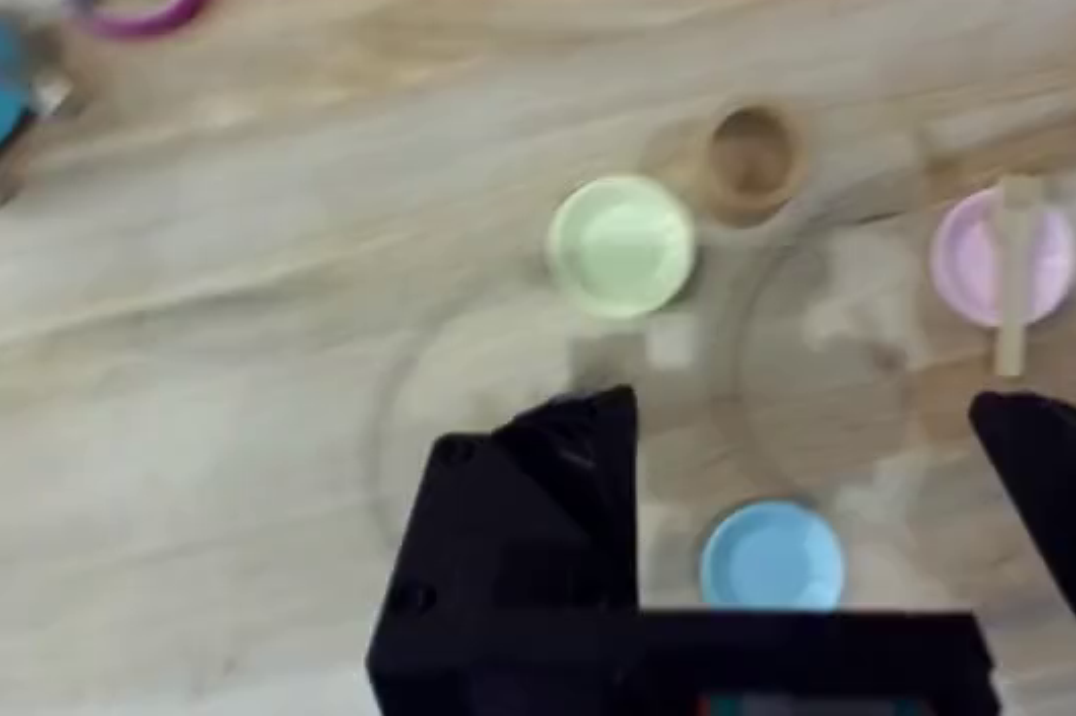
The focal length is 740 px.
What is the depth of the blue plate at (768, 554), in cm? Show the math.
Physical span ≈ 7.9 cm
Edge pixels: (701, 554), (841, 554)
Apparent span = 841 − 701 = 140 px
Depth = focal length × physical span / apparent span = 740 × 7.9 / 140 = 41.8 cm
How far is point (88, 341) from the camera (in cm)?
42.1
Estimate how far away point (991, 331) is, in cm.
42.7
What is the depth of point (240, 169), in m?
0.421
